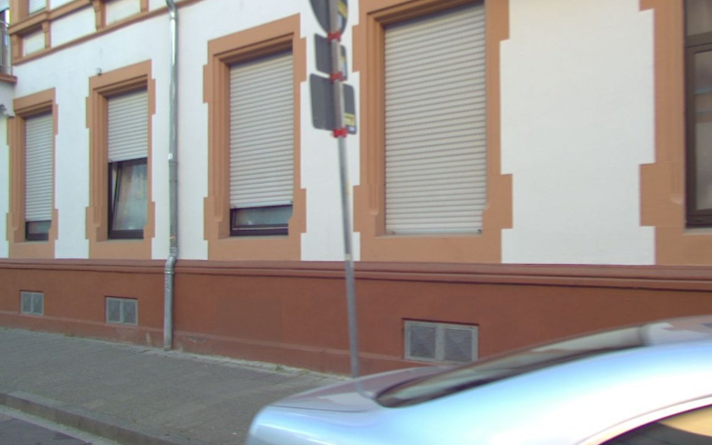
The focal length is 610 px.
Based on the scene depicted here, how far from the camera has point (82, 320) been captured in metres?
9.37

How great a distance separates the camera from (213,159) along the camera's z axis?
783 centimetres

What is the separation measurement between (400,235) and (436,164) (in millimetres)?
784

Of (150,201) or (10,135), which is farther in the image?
(10,135)

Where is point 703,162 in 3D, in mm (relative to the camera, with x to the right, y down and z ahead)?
(2764, -466, 4970)

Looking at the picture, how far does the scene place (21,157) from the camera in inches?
431

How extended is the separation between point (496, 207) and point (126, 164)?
650 centimetres

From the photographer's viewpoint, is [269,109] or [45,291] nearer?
[269,109]

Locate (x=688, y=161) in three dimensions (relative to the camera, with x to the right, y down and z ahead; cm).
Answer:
(259, -46, 487)

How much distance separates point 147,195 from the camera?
946cm

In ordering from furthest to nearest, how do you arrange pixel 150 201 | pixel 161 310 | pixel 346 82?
pixel 150 201
pixel 161 310
pixel 346 82

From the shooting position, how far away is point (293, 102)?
7115mm

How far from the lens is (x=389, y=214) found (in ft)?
21.5

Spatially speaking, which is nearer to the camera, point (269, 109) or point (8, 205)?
point (269, 109)

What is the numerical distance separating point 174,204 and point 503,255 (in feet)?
15.1

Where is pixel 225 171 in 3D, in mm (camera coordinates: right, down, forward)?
(-1699, -640, 7858)

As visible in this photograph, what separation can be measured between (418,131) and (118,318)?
5400 millimetres

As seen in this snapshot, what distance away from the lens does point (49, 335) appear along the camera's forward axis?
9723 millimetres

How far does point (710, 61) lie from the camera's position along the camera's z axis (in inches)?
206

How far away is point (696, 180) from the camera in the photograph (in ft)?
16.2

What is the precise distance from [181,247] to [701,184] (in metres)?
6.05

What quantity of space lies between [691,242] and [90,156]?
8246 millimetres

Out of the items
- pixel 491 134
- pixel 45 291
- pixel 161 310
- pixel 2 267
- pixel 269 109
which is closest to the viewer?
pixel 491 134
